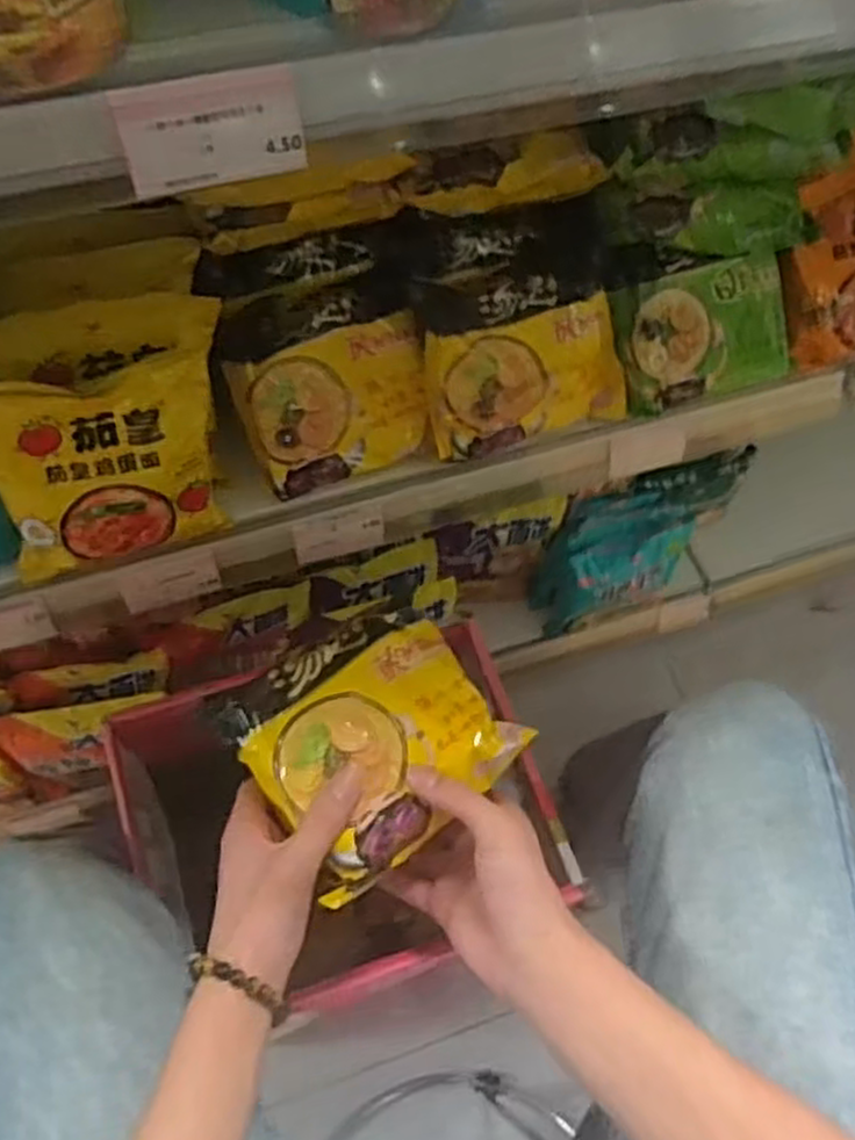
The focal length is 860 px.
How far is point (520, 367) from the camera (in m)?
0.60
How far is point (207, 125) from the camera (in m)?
0.33
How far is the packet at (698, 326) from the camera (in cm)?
65.9
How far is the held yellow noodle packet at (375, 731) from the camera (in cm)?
50.7
